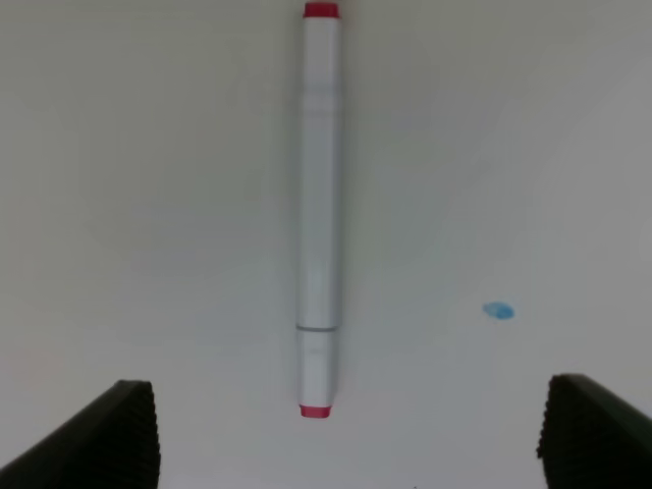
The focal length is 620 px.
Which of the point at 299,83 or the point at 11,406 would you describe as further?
the point at 11,406

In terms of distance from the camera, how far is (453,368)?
0.800ft

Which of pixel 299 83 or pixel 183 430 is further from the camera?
pixel 183 430

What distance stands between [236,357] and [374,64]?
0.410 ft

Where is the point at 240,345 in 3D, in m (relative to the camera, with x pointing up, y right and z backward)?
(-0.039, -0.036, -0.248)

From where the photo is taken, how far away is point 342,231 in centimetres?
23.5

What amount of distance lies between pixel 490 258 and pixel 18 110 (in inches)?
7.36

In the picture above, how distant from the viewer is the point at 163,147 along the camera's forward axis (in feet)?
0.771

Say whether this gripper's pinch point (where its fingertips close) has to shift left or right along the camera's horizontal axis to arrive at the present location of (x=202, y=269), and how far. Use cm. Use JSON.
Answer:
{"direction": "left", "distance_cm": 5.4}

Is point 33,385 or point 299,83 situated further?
point 33,385

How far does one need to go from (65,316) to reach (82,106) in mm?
83

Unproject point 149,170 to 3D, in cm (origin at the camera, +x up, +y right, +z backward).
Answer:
(3.0, -7.0, -23.7)

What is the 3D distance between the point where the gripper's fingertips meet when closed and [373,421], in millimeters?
134

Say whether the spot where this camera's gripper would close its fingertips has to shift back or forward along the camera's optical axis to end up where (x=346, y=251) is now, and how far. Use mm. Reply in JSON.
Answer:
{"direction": "forward", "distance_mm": 114}

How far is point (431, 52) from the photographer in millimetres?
222

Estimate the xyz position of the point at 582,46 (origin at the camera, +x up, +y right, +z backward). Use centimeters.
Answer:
(7.1, 8.8, -21.9)

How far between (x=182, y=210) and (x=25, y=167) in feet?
0.204

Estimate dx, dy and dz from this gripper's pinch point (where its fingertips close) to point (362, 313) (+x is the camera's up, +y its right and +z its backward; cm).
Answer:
(0.5, 0.9, -11.8)

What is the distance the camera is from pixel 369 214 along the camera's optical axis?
0.234 meters

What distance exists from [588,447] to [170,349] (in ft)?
0.599

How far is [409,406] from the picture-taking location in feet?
0.815

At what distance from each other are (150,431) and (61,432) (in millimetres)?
23

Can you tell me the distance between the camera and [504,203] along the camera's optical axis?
0.230m

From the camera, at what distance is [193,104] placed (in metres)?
0.231

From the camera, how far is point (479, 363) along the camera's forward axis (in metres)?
0.243
